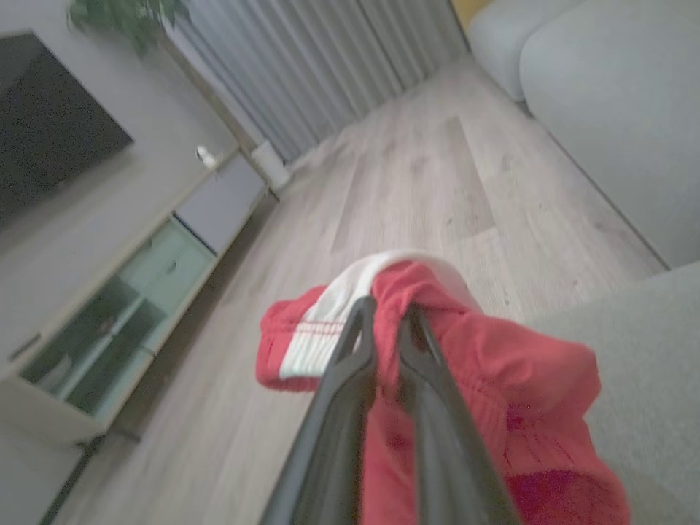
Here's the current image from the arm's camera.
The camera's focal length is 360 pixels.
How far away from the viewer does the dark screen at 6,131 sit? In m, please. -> 1.750 m.
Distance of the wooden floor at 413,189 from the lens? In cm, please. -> 166.1 cm.
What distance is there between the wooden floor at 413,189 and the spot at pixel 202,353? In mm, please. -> 1255 mm.
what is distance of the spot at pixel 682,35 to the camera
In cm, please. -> 58.1 cm.
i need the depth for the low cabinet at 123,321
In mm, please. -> 1647 mm.
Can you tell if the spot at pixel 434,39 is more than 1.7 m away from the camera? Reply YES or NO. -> YES.
